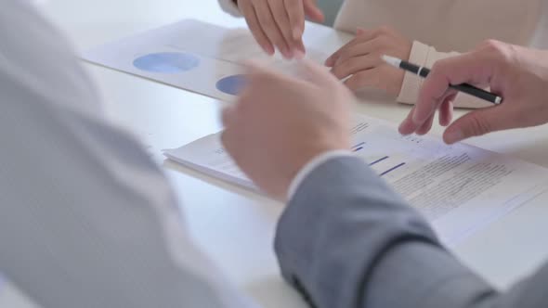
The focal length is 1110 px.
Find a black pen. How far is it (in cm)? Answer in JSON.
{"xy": [454, 86], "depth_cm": 113.6}
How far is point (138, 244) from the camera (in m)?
0.722
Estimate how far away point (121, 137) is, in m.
0.729
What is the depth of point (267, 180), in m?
0.879
